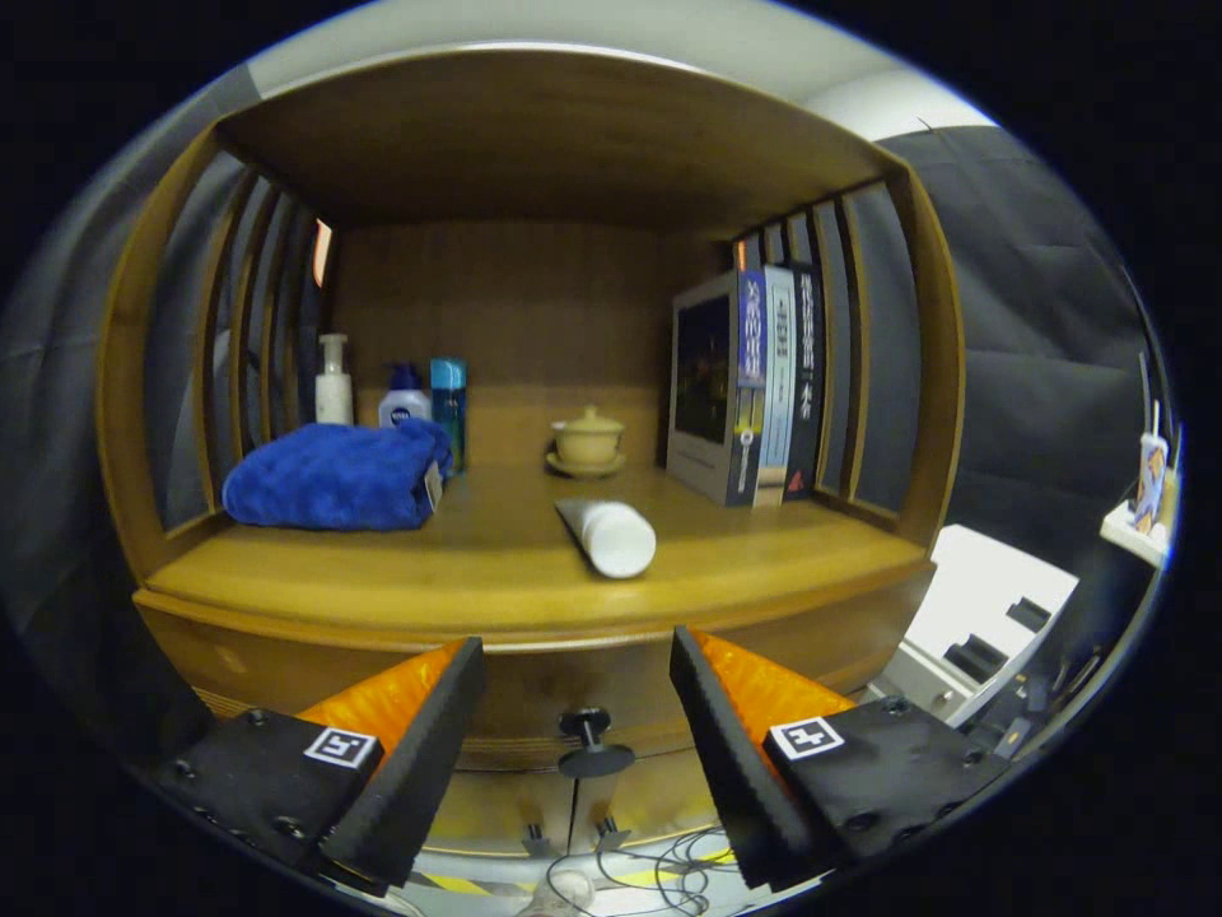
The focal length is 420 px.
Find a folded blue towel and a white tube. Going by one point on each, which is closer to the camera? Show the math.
Folded blue towel: pixel (337, 475), depth ≈ 27.4 cm
White tube: pixel (607, 535), depth ≈ 22.3 cm
Compare the depths: 22.3 < 27.4
Closer: white tube
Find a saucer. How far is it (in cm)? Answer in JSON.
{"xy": [587, 470], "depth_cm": 45.5}
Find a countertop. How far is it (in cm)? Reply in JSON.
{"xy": [512, 561], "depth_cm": 25.7}
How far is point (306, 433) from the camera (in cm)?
34.7
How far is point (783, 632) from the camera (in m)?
0.194
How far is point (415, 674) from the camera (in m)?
0.112
